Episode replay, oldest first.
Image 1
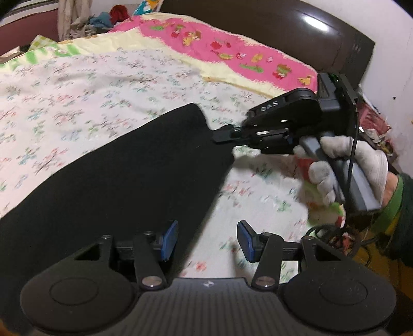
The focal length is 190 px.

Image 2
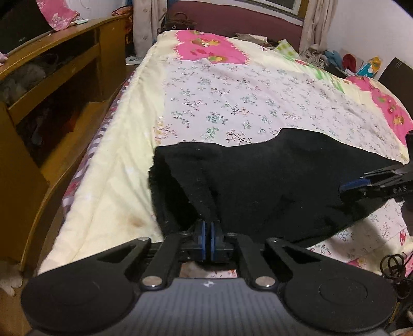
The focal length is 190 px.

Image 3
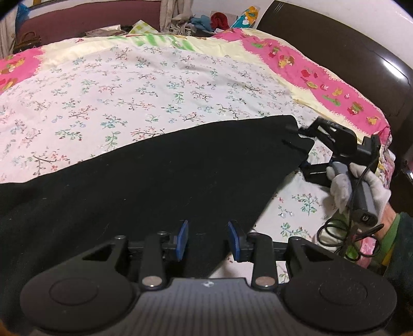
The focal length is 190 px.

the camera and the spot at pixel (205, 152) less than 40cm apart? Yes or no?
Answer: yes
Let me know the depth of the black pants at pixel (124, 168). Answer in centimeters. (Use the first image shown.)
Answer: 17.7
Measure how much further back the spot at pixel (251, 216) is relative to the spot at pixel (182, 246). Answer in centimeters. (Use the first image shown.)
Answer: 4.6
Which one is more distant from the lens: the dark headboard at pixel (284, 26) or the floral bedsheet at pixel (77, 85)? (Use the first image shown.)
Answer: dark headboard
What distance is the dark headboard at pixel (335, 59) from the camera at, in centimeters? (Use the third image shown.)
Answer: 87.2
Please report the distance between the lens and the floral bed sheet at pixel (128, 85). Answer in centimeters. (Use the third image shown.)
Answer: 37.2
